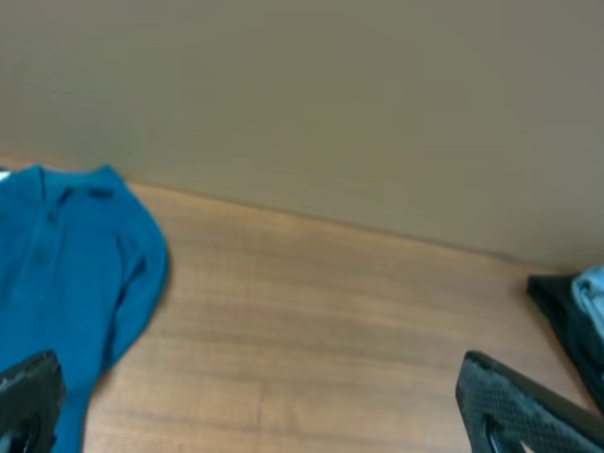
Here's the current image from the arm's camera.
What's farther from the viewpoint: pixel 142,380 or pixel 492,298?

pixel 492,298

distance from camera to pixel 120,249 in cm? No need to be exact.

around 48 cm

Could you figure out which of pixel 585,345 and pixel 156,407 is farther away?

pixel 585,345

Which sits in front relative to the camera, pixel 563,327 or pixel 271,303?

pixel 271,303

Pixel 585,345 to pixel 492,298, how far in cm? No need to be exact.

around 13 cm

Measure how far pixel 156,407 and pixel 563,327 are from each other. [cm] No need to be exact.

around 59 cm

